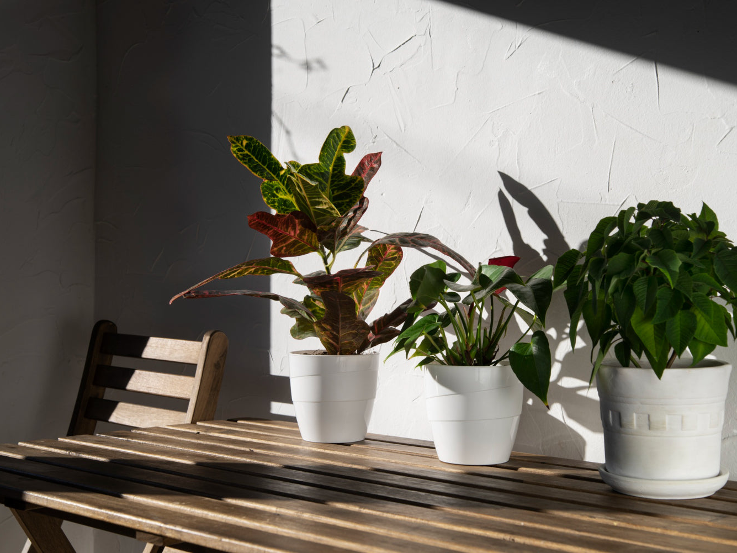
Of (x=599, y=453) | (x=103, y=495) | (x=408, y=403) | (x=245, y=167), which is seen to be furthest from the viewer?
(x=245, y=167)

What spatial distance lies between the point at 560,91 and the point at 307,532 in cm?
89

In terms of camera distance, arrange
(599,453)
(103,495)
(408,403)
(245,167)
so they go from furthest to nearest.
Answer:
(245,167)
(408,403)
(599,453)
(103,495)

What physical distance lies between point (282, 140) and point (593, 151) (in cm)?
77

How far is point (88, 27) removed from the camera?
6.54 ft

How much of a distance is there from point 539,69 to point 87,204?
1367mm

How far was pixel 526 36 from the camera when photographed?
4.19ft

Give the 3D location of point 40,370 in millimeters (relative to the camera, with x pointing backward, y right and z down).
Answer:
(-1842, -891, 255)

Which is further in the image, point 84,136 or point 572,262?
point 84,136

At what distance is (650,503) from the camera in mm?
885

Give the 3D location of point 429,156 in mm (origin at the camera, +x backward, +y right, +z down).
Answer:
(-1402, 126, -248)

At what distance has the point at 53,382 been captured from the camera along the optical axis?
1.88 metres

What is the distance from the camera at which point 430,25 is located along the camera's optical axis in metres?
1.40

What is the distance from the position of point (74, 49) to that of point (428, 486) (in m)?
1.66

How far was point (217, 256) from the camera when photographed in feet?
5.73

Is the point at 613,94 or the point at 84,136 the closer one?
the point at 613,94

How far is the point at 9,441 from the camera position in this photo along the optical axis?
175 cm

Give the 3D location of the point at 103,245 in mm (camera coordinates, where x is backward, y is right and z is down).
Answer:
(-1986, -776, -91)

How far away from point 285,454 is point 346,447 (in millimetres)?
128

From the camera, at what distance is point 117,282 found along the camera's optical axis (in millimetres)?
1951

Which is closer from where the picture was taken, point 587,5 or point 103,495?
point 103,495

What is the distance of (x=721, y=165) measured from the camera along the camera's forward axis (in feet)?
3.53

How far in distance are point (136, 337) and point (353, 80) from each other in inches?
33.7
